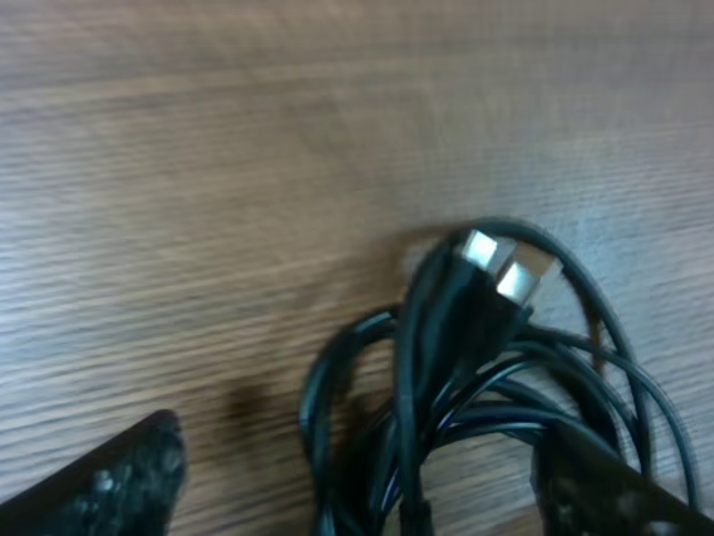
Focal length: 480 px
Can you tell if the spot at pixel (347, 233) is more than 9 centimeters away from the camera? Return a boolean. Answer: true
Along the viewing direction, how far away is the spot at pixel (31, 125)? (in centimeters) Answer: 11.2 centimeters
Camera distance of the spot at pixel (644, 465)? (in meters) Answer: 0.151 meters
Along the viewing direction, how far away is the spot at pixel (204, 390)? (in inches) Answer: 4.7 inches
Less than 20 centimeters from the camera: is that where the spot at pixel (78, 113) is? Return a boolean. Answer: true
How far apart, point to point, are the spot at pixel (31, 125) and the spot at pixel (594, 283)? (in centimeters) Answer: 15.8 centimeters
